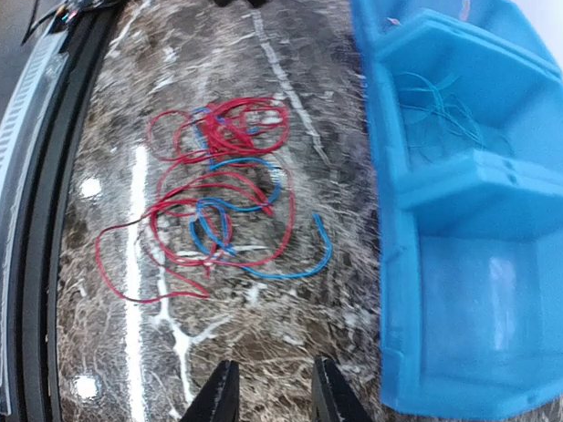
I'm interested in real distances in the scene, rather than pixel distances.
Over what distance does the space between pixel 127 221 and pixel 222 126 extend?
0.402 feet

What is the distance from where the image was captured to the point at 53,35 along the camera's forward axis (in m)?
0.311

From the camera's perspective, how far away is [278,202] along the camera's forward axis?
0.864 feet

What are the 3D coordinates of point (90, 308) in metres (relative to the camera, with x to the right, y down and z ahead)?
(-0.153, 0.078, 0.211)

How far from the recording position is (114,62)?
0.302 meters

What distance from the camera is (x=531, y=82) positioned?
0.821 ft

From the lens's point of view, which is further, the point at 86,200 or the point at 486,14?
the point at 486,14

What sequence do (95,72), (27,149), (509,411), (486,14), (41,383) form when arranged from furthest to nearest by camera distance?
1. (486,14)
2. (95,72)
3. (27,149)
4. (41,383)
5. (509,411)

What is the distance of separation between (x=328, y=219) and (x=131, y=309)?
0.178 metres

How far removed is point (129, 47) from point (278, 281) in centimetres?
31.9

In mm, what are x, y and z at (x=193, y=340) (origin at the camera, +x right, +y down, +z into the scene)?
(-66, 98, 216)

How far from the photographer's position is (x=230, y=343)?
21.9 centimetres

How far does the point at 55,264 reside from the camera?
0.717ft

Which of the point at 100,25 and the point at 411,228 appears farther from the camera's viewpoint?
the point at 100,25

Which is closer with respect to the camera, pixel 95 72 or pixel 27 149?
pixel 27 149

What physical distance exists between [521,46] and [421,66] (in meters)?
0.198

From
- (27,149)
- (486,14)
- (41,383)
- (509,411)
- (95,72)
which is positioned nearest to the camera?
(509,411)

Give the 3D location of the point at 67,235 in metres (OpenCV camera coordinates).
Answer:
(-0.186, 0.021, 0.229)

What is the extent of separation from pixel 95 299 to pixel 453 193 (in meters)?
0.276

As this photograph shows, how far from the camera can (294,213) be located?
0.261 meters

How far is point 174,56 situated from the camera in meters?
0.312

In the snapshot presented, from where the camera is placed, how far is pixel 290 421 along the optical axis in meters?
0.201

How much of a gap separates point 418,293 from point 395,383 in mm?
63
